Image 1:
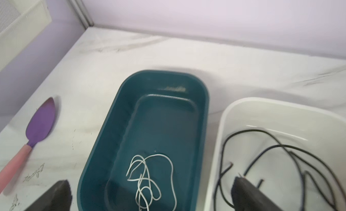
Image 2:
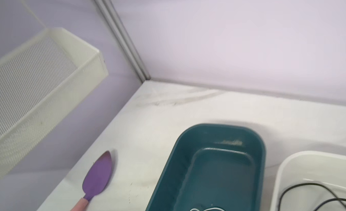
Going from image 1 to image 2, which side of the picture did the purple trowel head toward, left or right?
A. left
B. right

B

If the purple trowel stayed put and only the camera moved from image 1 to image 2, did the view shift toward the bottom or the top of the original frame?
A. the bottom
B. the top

B

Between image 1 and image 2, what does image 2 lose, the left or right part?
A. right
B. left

A

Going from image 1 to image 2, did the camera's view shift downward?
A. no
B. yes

A

